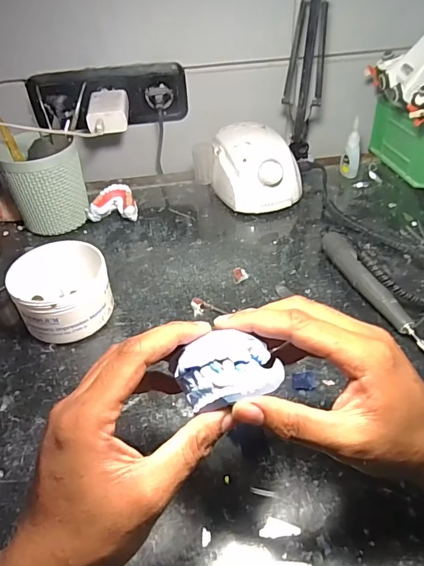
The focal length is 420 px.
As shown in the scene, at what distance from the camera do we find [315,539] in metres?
0.280

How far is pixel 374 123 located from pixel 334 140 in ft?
0.211

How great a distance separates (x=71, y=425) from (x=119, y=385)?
0.094ft

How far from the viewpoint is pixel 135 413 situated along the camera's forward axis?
1.165 feet

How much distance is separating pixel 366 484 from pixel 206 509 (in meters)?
0.118

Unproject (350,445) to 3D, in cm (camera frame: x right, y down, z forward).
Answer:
(7.4, 8.6, 22.5)

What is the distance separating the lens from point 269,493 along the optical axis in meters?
0.303

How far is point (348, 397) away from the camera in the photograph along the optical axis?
239 millimetres

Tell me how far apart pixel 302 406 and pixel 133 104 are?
20.78 inches

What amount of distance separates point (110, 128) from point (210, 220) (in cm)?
18.1

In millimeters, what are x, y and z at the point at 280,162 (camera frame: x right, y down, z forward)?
(89, -156, 550)

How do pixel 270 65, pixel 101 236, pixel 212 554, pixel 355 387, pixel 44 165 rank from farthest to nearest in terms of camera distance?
pixel 270 65, pixel 101 236, pixel 44 165, pixel 212 554, pixel 355 387

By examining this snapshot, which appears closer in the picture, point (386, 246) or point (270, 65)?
point (386, 246)

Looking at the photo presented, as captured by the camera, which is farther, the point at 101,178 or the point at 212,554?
the point at 101,178

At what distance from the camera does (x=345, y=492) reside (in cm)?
30.3

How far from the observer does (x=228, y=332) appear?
0.815 feet

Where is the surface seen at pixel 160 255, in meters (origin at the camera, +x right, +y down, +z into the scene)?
(-0.064, -0.034, 0.520)

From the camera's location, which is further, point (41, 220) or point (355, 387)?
point (41, 220)

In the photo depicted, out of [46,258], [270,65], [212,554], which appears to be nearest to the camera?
[212,554]

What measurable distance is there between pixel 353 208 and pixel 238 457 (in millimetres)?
399

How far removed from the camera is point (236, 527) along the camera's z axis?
0.288 m

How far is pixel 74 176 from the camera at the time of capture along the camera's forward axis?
52.9 centimetres

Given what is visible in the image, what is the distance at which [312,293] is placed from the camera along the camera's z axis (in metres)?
0.457
